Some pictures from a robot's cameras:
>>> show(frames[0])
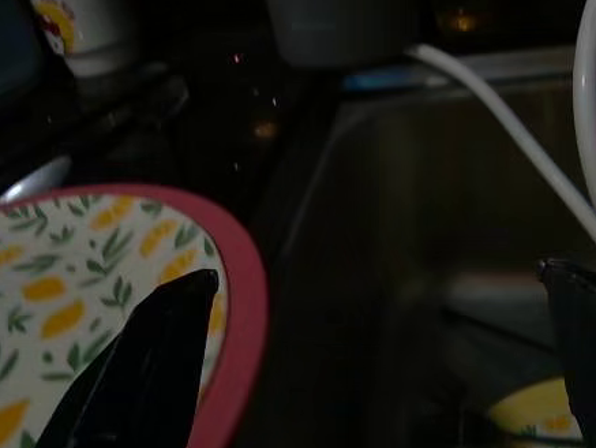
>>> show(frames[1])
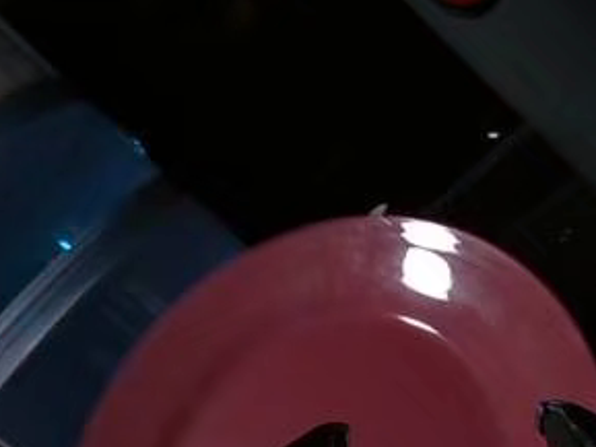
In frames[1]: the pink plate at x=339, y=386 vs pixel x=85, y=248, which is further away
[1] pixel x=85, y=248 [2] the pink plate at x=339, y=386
[1] pixel x=85, y=248
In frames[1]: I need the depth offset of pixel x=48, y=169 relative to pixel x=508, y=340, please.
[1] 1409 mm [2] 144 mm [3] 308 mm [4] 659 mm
[3] 308 mm
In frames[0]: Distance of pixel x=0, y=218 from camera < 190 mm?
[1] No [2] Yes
[1] No
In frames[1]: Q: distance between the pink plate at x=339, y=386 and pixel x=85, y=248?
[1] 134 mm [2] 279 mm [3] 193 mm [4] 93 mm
[2] 279 mm
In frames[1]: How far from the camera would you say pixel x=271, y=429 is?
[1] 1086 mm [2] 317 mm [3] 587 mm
[2] 317 mm
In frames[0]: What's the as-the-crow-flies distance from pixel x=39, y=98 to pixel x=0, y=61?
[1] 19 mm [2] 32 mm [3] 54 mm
[3] 54 mm
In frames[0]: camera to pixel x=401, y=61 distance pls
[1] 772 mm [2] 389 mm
[2] 389 mm
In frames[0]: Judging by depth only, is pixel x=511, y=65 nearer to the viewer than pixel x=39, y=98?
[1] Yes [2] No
[1] Yes
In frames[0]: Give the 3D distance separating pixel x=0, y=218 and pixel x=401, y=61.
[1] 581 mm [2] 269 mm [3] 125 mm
[2] 269 mm
